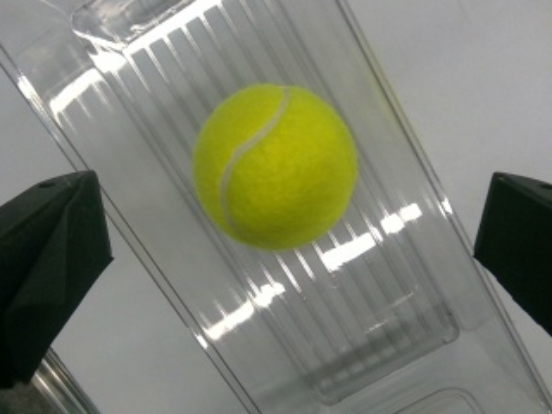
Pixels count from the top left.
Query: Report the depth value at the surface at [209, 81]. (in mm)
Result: 185 mm or so.
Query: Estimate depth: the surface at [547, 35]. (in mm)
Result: Depth: 182 mm.
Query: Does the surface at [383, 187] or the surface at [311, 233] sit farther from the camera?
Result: My answer is the surface at [383, 187].
